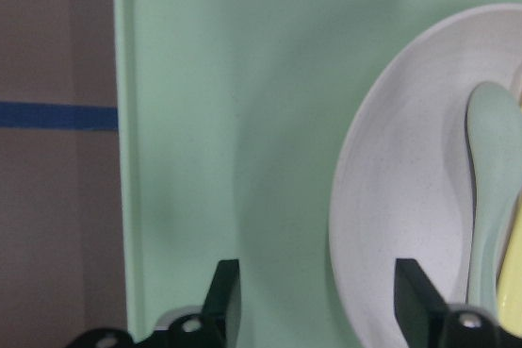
**Question:** How far in the gripper's pointing direction does the plate at (403, 190) lie beyond the fingertips, in inches? Roughly is fine. Answer in JSON.
**Answer:** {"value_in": 2}

**Question:** Are my finger tips less than 10 inches off from the grey-green spoon at (497, 129)? Answer in JSON.
**Answer:** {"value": true}

**Question:** Relative to my gripper, is the plate at (403, 190) on the left or the right? Answer in JSON.
**Answer:** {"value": "right"}

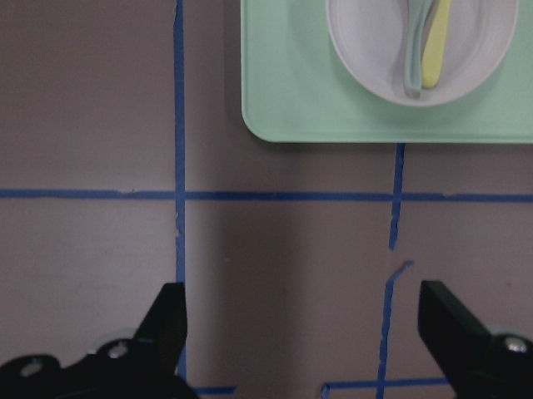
**Question:** How far in the gripper's pointing direction does the plate at (367, 29) lie beyond the fingertips, in inches? Roughly is fine. Answer in JSON.
**Answer:** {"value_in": 11}

**Question:** Relative to my gripper, is the plate at (367, 29) on the left or the right? Answer in JSON.
**Answer:** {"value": "right"}

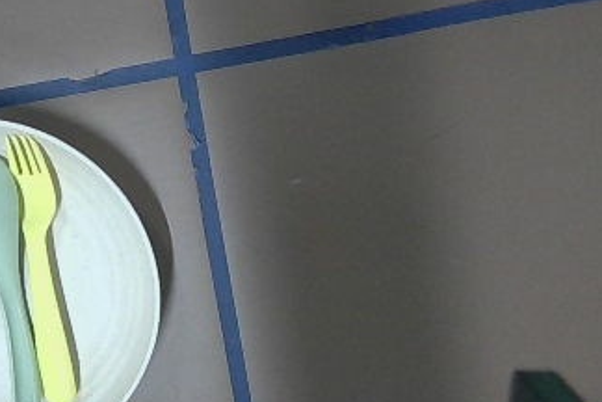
**Question:** How far in the gripper's pointing direction does the fork at (25, 155) lie beyond the fingertips, in inches? Roughly is fine. Answer in JSON.
**Answer:** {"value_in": 12}

**Question:** Relative to my gripper, is the fork at (25, 155) on the left or the right? Answer in JSON.
**Answer:** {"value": "left"}

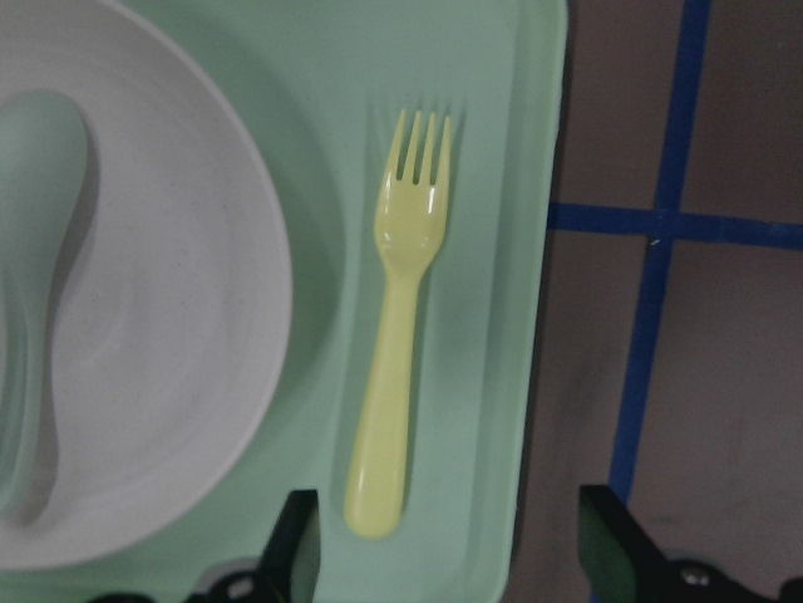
**Question:** How far in the gripper's pointing direction does the grey-green spoon at (43, 132) lie beyond the fingertips, in inches? Roughly is fine. Answer in JSON.
**Answer:** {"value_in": 2}

**Question:** Relative to my gripper, is the plate at (171, 317) on the left or the right? Answer in JSON.
**Answer:** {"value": "left"}

